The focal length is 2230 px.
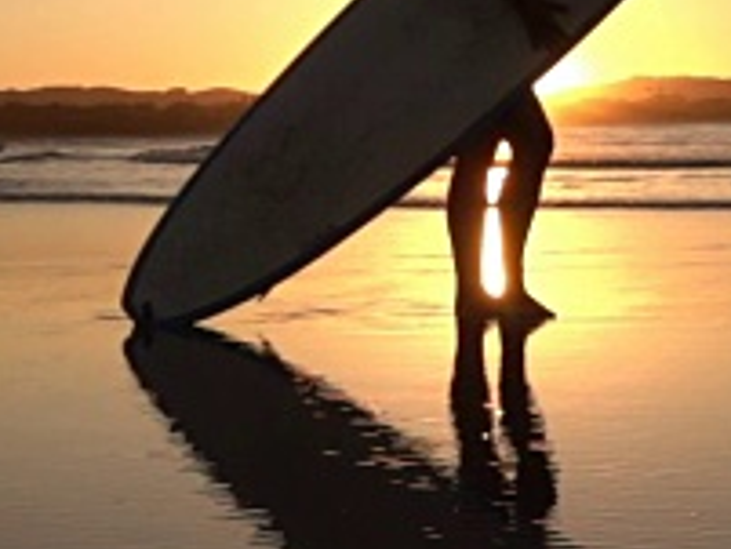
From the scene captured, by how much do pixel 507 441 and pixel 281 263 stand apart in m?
2.96

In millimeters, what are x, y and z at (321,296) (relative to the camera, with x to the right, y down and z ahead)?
(-187, 94, 9627)

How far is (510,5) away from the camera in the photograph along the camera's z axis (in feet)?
25.4

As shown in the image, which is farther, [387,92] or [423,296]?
[423,296]

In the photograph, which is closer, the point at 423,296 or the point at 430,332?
the point at 430,332

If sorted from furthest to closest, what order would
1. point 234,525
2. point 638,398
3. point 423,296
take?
point 423,296
point 638,398
point 234,525

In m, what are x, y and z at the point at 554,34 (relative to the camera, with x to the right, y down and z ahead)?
(0.64, -0.82, 7.58)

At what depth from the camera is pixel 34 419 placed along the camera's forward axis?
5622mm

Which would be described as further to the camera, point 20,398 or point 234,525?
point 20,398

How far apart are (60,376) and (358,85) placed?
1848 mm

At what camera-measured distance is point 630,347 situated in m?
7.06

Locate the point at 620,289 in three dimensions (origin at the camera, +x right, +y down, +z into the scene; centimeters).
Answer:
(107, 6, 936)

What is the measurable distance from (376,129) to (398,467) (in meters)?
3.03

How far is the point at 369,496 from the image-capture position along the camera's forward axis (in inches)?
177

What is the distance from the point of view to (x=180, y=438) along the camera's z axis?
17.4 ft

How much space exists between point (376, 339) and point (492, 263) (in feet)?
12.5

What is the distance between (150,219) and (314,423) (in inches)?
430

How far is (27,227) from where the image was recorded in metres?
15.8

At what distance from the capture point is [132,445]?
5.18 metres

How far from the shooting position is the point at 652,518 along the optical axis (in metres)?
4.11

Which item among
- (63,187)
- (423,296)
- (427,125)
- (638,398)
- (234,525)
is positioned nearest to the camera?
(234,525)

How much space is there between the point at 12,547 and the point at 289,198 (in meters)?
4.18

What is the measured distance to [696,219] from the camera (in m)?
14.7
